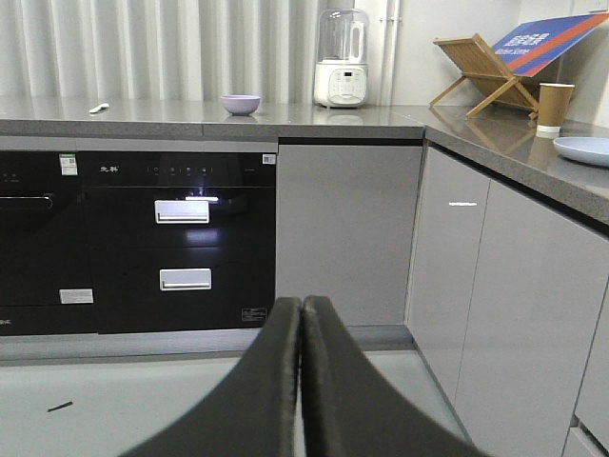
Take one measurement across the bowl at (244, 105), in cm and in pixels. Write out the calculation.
Physical span ≈ 11.5 cm
Opposite edges: (223, 105), (258, 105)
Span in the image = 258 − 223 = 35 px
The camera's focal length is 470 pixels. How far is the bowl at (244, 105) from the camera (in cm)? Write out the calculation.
Depth = focal length × physical span ÷ span in the image = 470 × 11.5 ÷ 35 = 154.4 cm
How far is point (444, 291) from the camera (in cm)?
135.4
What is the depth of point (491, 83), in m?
1.794
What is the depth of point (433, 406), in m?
1.477
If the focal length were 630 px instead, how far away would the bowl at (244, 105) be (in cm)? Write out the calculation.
Depth = focal length × physical span ÷ span in the image = 630 × 11.5 ÷ 35 = 207.0 cm
